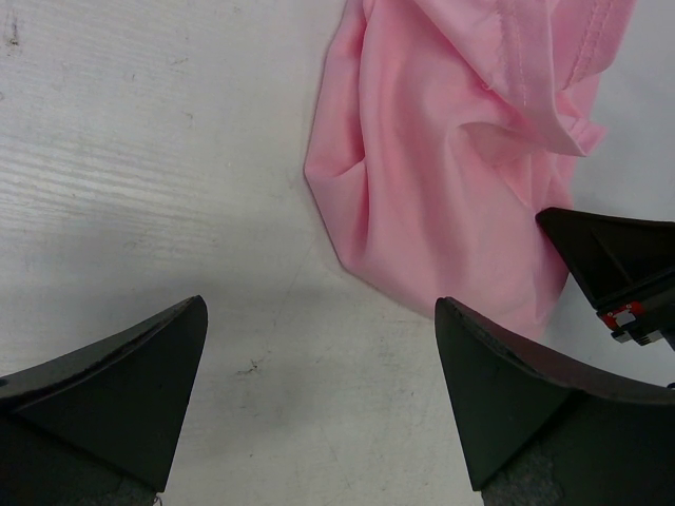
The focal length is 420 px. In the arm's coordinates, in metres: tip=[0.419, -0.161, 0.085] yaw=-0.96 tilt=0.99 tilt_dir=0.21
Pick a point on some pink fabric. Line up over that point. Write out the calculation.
Pink fabric: at (454, 127)
Going straight down, the gripper lands at: (258, 290)
Error right in the picture ≈ 0.078 m
Error up in the picture ≈ 0.080 m
Picture right, in the arm's axes = (cos(yaw), sin(yaw)) = (cos(-0.96), sin(-0.96)) = (0.574, -0.819)
Picture up, in the arm's axes = (-sin(yaw), cos(yaw)) = (0.819, 0.574)
Move = error right * picture right + error up * picture up = 0.078 * (0.574, -0.819) + 0.080 * (0.819, 0.574) = (0.110, -0.018) m
New position = tip + move = (0.419, -0.161) + (0.110, -0.018) = (0.529, -0.179) m
Length of the move = sqrt(0.110^2 + (-0.018)^2) = 0.111 m
Lined up before the move (within 0.02 m)? 0.111 >= 0.02, so no
